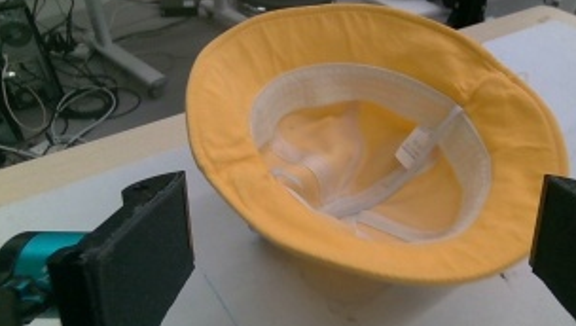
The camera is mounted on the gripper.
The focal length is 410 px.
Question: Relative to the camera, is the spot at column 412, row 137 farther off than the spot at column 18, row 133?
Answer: Nope

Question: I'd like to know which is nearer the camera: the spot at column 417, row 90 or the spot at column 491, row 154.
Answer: spot at column 491, row 154

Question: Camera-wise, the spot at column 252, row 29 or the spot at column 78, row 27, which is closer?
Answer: spot at column 252, row 29

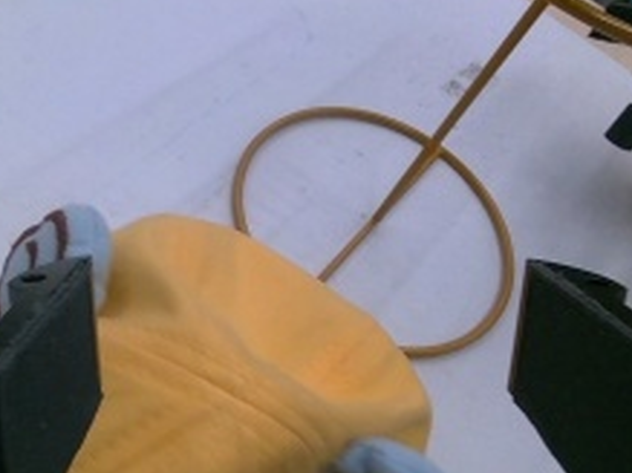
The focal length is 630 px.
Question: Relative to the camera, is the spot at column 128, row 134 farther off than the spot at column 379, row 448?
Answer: Yep

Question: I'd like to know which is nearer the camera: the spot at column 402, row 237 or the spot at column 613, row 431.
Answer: spot at column 613, row 431

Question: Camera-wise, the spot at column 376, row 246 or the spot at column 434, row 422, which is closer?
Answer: spot at column 434, row 422

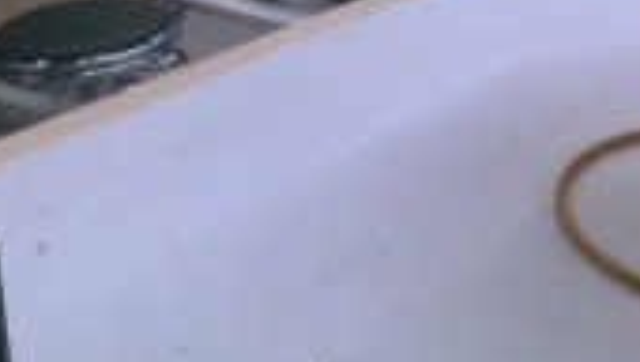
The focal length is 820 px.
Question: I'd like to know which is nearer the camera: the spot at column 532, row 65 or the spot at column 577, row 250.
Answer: spot at column 577, row 250

